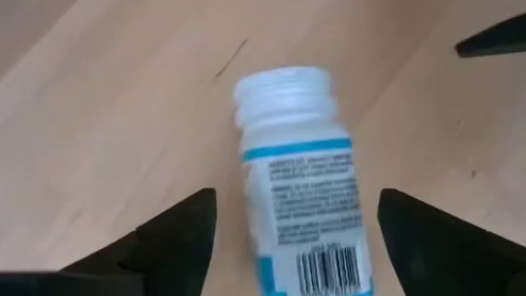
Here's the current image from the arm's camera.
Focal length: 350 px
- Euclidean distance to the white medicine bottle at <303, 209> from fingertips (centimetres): 0.3
